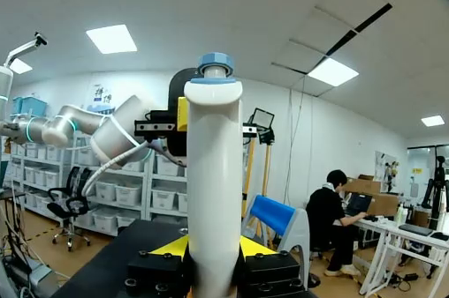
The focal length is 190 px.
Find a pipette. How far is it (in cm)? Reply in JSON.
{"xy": [215, 210], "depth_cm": 7.1}
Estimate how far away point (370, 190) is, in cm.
266.3
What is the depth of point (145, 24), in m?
1.526
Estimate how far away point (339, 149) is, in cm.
296.3
